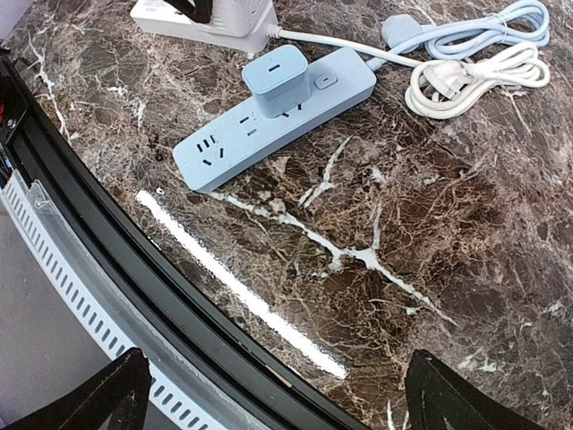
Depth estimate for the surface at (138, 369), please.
around 8.6 cm
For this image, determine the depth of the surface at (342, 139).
around 24.6 cm
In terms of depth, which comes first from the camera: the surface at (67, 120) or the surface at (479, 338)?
the surface at (479, 338)
